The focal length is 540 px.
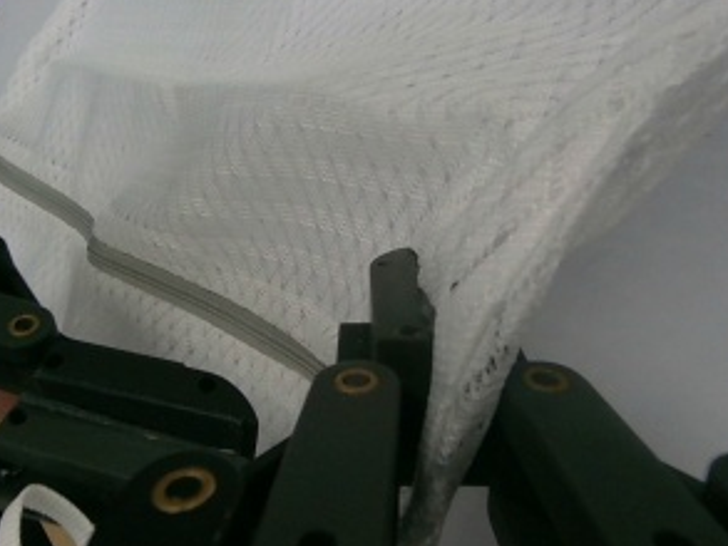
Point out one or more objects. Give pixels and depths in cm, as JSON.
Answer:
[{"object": "grey zip", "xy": [155, 291], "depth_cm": 19.0}]

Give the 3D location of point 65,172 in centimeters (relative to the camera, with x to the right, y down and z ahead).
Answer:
(-14.3, -4.8, 25.9)

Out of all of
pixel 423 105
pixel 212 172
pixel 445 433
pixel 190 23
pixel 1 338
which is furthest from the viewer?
pixel 190 23

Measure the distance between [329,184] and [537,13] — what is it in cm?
7.4

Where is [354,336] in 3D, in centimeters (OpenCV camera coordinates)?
(-0.2, 1.0, 9.0)

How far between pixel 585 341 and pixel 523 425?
2.48 inches

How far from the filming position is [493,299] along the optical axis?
0.081 meters

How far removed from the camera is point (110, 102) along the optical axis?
0.834 ft

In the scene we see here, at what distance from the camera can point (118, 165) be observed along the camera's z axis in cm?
23.6

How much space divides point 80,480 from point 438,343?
0.065m

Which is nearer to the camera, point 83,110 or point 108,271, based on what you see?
point 108,271

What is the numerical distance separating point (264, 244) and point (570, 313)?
0.091 metres

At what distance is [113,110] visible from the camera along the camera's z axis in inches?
9.91

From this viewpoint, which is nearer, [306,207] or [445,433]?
[445,433]

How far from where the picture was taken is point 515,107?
0.401ft

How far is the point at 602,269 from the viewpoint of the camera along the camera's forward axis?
122mm

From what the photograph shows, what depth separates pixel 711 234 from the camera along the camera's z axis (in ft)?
0.367

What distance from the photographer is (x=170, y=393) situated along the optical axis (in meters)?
0.082
